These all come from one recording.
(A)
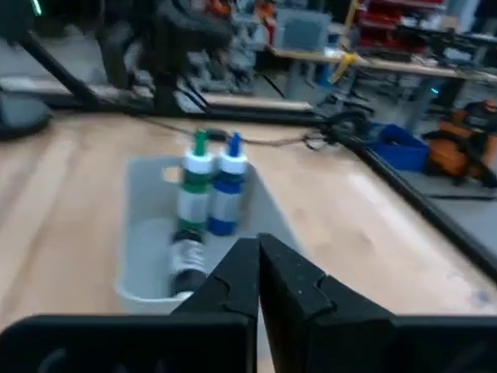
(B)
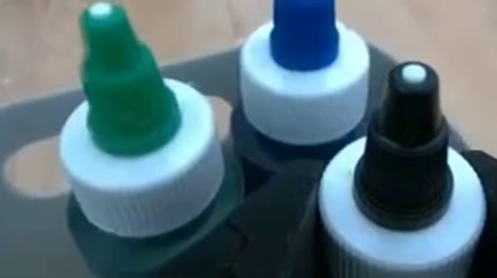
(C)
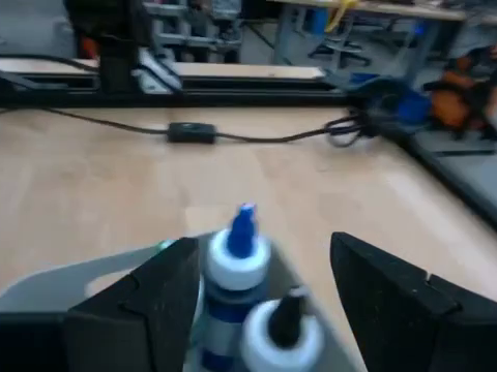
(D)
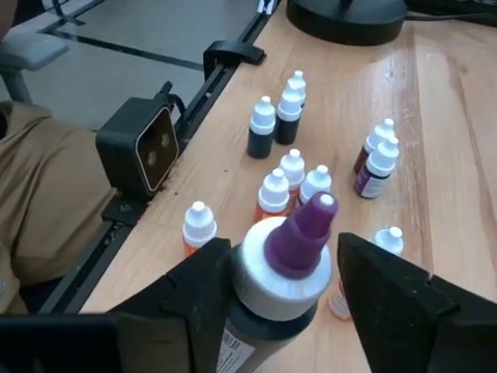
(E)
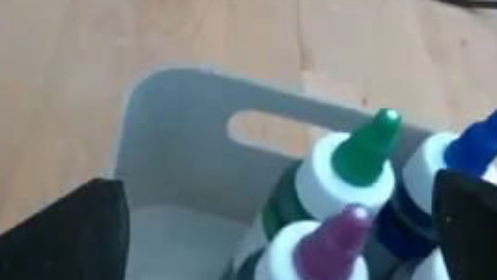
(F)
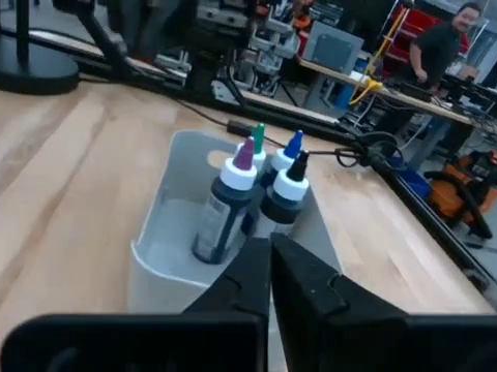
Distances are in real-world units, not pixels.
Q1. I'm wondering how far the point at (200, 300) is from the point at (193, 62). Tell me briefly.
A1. Around 0.60 metres.

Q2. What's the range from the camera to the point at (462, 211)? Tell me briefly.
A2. Maybe 2.53 metres.

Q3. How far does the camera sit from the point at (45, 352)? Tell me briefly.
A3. Roughly 0.04 metres from the viewpoint.

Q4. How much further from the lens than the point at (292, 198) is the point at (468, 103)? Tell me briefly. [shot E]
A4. Just about 0.20 metres.

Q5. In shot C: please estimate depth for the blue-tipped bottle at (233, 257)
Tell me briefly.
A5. Close to 0.14 metres.

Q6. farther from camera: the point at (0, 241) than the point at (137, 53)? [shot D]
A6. No

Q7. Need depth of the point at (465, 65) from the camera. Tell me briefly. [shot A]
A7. The camera is 2.77 metres from the point at (465, 65).

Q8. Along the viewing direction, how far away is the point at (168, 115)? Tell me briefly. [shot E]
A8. About 0.22 metres.

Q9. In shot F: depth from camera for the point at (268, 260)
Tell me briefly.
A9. Close to 0.08 metres.

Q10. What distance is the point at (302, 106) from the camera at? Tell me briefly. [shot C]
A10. Depth: 0.52 metres.

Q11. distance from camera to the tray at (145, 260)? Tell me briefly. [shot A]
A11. 0.33 metres from the camera.

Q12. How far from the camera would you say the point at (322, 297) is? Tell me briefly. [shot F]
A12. About 0.07 metres.

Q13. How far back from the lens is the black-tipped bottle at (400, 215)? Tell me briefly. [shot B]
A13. Somewhere near 0.08 metres.

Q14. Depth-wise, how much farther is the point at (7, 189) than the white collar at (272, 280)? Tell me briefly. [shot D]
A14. 0.40 metres farther.

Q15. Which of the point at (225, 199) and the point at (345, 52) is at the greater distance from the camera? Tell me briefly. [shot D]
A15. The point at (345, 52) lies farther out.

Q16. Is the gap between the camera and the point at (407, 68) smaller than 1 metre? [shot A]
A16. No

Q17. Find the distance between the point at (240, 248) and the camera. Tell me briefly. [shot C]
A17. Roughly 0.14 metres from the viewpoint.

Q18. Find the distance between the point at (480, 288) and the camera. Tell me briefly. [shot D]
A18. Its depth is about 0.20 metres.

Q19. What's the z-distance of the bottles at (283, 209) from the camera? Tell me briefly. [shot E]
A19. About 0.19 metres.

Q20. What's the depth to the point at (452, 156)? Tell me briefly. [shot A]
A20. Approximately 2.54 metres.

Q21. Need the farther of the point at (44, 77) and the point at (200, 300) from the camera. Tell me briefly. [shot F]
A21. The point at (44, 77), it's more distant.

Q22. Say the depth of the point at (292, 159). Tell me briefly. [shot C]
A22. About 0.40 metres.

